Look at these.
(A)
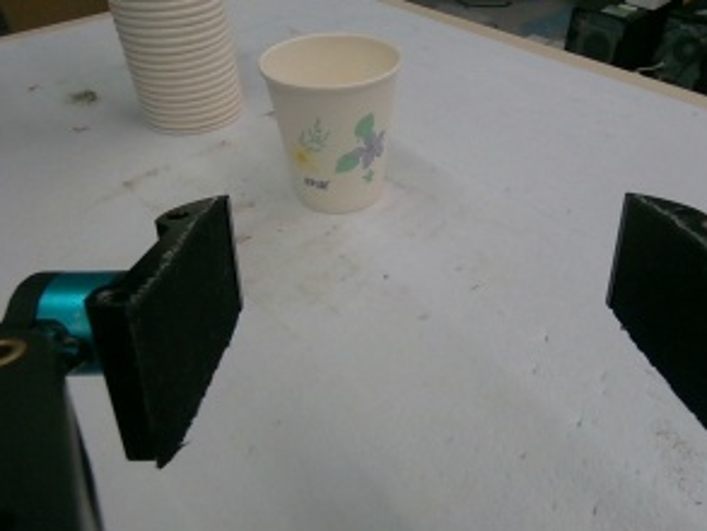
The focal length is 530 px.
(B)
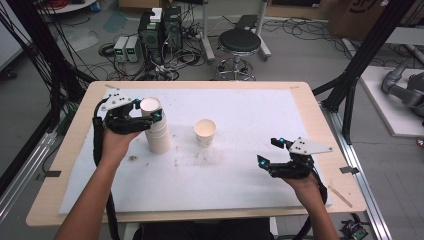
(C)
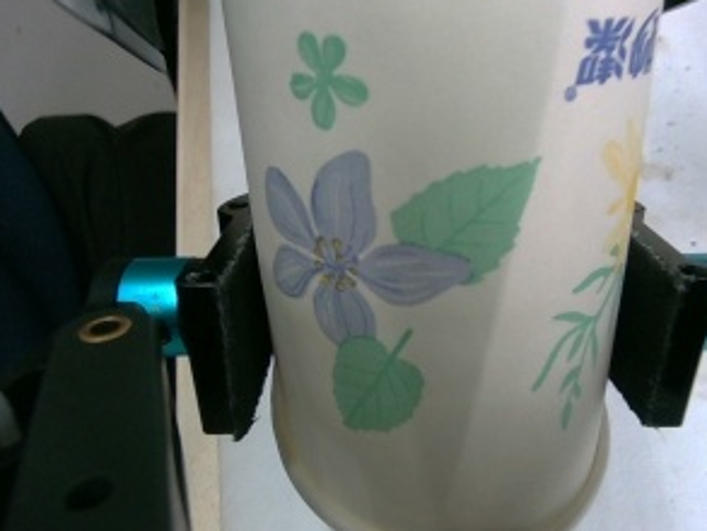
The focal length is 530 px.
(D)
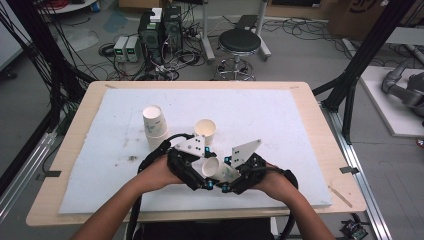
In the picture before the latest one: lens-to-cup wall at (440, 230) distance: 64 mm
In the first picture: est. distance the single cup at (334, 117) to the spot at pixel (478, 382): 141 mm
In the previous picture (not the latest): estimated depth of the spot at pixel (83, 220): 315 mm
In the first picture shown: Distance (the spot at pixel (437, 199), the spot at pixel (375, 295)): 87 mm
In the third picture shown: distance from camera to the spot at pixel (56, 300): 278 mm
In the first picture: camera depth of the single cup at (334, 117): 255 mm
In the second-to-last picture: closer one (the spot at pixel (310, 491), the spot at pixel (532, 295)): The spot at pixel (532, 295)
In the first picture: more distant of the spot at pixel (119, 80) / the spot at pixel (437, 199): The spot at pixel (119, 80)
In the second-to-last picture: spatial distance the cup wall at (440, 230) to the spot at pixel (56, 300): 270 mm
